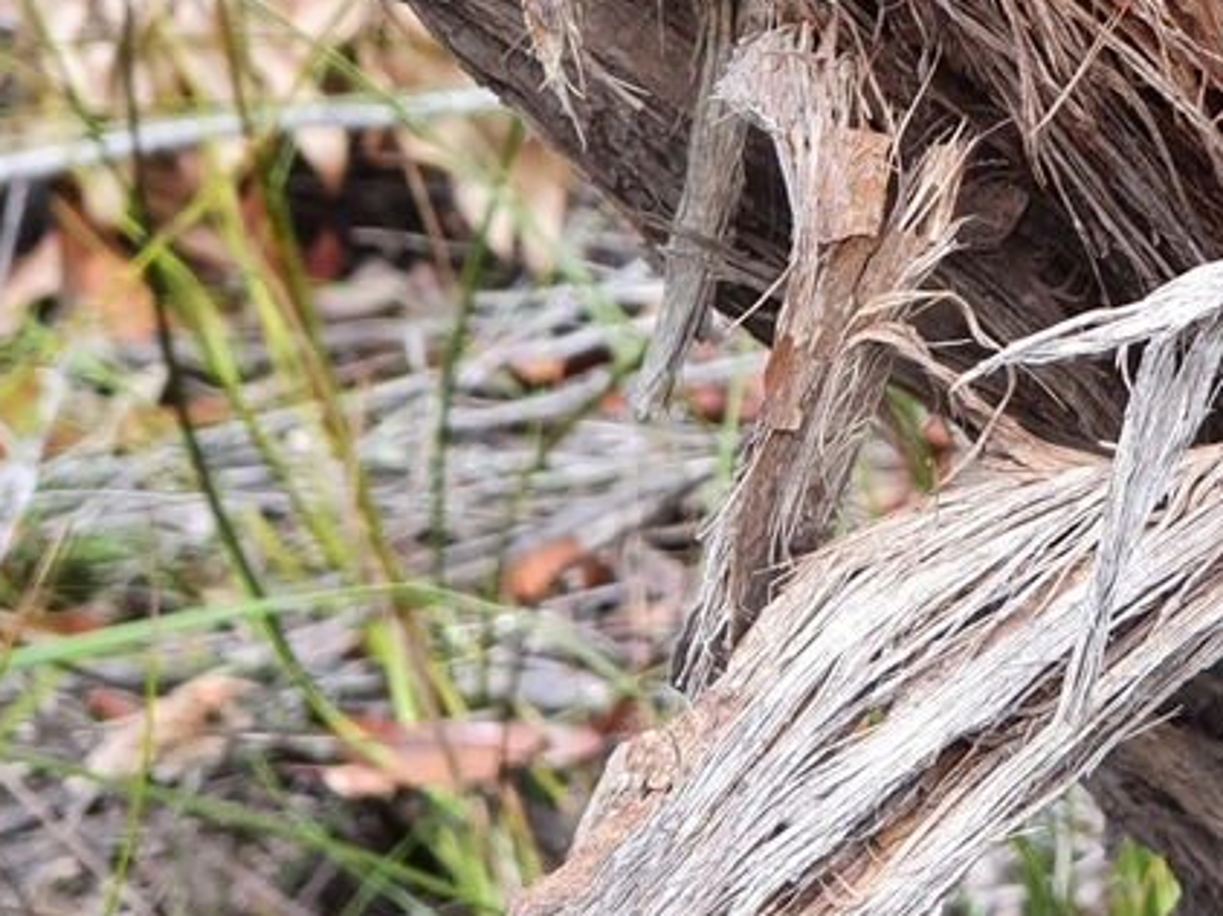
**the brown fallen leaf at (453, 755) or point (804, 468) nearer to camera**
Point (804, 468).

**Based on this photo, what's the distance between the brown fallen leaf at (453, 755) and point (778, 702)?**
That's roughly 706 millimeters.

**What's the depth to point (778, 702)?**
839 millimeters.

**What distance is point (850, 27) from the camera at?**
916 millimeters.

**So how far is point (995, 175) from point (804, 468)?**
~77 millimeters

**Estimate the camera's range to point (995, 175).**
Around 927 millimeters.

